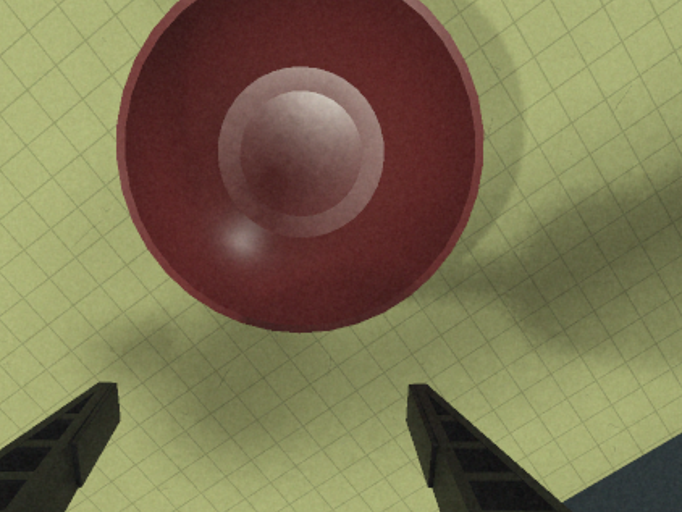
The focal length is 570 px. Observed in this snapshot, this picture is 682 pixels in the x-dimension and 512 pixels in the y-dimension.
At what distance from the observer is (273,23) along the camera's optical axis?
21.3 centimetres

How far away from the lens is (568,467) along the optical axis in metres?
0.280

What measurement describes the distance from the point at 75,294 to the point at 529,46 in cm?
21.5

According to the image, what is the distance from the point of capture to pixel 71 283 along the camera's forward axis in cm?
24.5

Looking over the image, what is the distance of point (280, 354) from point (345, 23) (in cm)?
13.9

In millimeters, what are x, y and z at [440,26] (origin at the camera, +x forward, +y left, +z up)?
(194, -32, 74)

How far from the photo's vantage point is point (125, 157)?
0.643 ft

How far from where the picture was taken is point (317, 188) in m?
0.239

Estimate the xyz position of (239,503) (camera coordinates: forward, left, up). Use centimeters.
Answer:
(27.4, 5.0, -12.2)

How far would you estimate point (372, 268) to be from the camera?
23.0 cm

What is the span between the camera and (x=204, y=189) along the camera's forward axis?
231 mm

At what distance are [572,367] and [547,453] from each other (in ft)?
0.149

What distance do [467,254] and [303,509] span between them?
148mm

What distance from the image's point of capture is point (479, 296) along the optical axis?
10.16 inches

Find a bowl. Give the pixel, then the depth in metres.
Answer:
(299, 142), 0.235 metres
